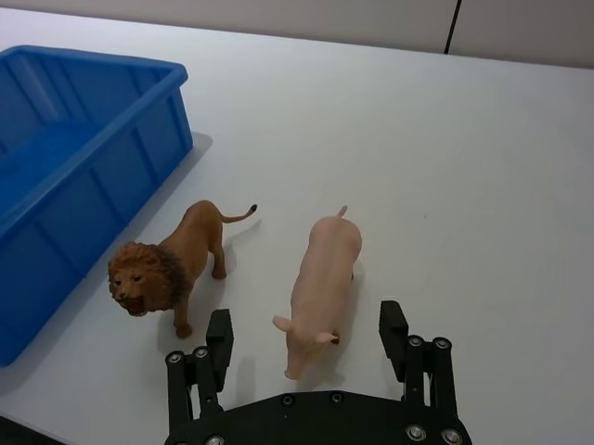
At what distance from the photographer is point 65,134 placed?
1.147 ft

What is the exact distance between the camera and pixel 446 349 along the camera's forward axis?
145 mm

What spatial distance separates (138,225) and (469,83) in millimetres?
366

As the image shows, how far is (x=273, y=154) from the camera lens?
0.327 metres

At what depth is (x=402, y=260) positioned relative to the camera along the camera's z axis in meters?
0.246

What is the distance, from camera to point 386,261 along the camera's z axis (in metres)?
0.245

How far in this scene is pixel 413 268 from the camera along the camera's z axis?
0.791 feet

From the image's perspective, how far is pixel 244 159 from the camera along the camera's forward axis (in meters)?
0.323

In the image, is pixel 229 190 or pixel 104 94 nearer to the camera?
pixel 229 190

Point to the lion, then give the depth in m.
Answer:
[176, 265], 0.177 m

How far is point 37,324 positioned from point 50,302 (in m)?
0.014

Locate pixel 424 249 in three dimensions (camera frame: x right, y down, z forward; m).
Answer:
(0.089, 0.018, 0.251)

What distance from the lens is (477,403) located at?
0.603 ft

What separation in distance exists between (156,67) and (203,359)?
0.820ft

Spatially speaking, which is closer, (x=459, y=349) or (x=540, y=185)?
(x=459, y=349)

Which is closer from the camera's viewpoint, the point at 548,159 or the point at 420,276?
the point at 420,276

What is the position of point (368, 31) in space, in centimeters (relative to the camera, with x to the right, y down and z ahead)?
(9.5, -24.9, 47.3)

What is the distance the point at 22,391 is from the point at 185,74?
0.776 feet
